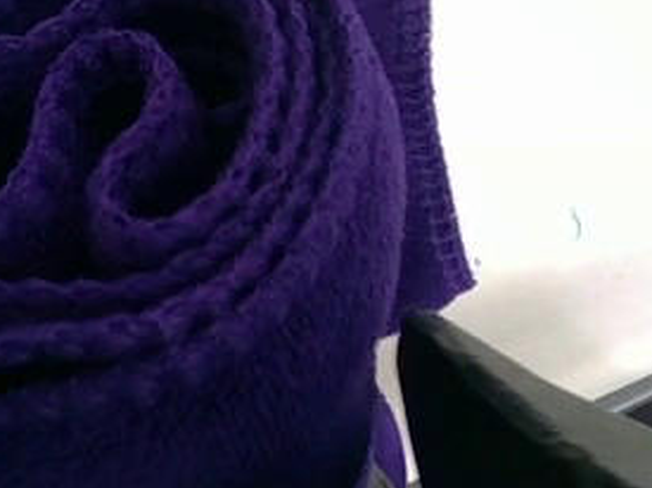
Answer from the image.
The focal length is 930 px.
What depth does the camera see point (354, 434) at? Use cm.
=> about 11.0 centimeters
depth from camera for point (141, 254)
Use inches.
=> about 3.1 inches
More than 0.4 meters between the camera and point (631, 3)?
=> no
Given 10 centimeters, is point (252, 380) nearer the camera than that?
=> yes
